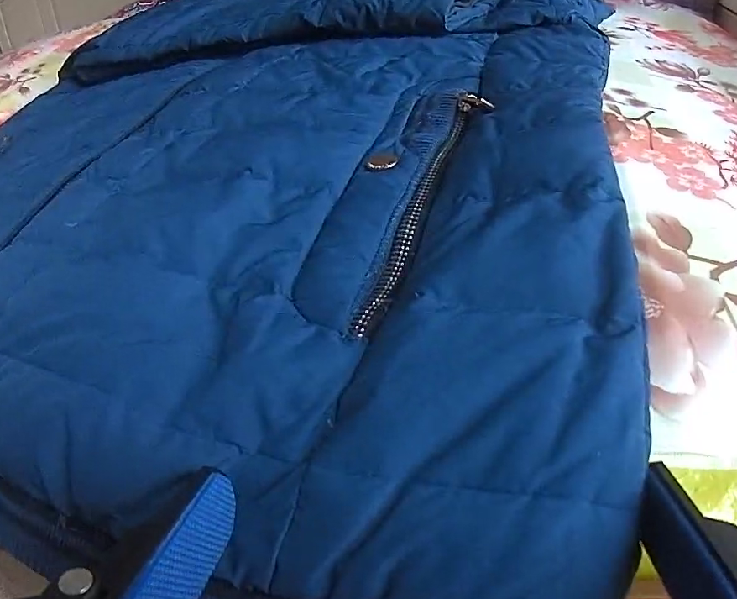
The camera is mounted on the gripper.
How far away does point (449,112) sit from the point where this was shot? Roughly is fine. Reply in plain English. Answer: Around 23 cm.
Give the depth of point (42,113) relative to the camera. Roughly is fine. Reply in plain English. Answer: That's 40 cm.
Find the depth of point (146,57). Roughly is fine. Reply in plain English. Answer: Approximately 40 cm.
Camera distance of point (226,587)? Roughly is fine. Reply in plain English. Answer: It's roughly 10 cm from the lens.
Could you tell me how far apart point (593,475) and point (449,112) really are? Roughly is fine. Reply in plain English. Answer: Somewhere around 18 cm.
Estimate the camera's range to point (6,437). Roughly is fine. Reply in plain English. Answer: Maybe 13 cm.
